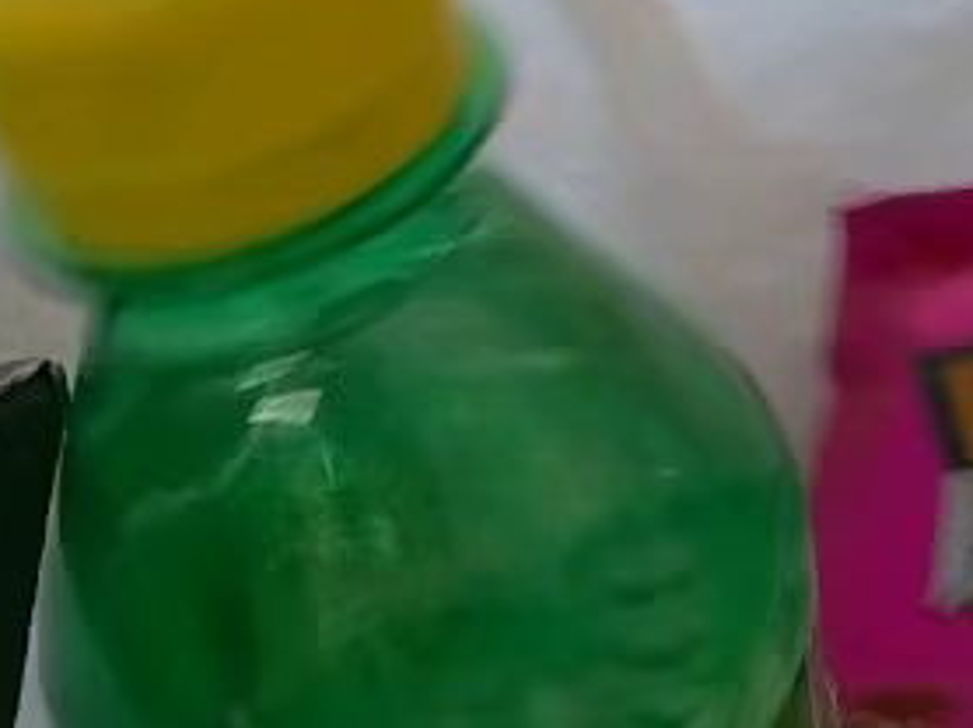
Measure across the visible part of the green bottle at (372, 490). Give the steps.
Real span ≈ 5.7 cm
Edge pixels: (53, 543), (779, 424)
Span in pixels = sqrt((779 - 53)^2 + (543 - 424)^2) = 736 px
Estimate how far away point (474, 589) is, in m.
0.09
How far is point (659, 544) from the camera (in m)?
0.10
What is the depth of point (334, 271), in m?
0.09
